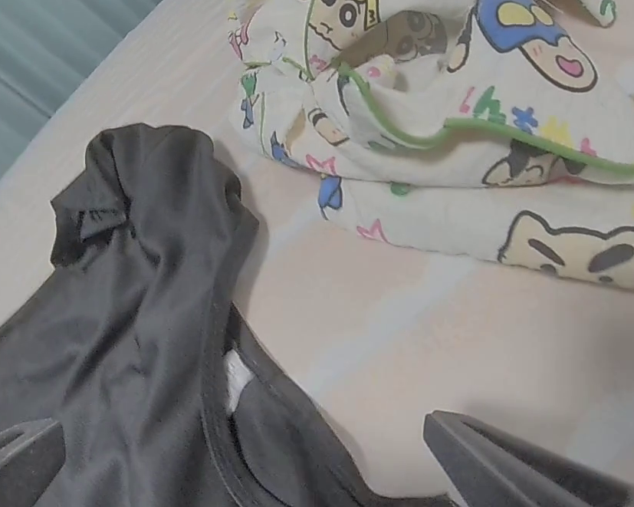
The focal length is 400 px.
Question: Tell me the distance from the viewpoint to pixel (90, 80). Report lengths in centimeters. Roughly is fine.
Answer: 88 centimeters

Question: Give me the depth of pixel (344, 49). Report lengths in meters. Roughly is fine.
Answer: 0.16 meters

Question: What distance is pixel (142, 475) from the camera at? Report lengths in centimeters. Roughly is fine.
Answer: 15 centimeters

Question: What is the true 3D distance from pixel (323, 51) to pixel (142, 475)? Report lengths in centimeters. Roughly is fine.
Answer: 20 centimeters

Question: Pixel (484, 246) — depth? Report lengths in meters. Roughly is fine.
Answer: 0.13 meters

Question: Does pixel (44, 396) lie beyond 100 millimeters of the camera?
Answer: Yes

